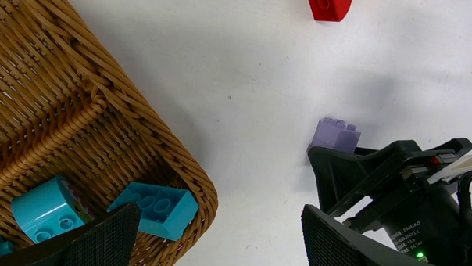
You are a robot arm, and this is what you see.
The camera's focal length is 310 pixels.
<question>To move the wicker tray at (76, 115) to the centre of the picture, should it be slid right or left?</question>
<answer>right</answer>
<question>Which half of the photo would a careless crop have to discard to lose the part of the wicker tray at (76, 115), left or right?</question>
<answer>left</answer>
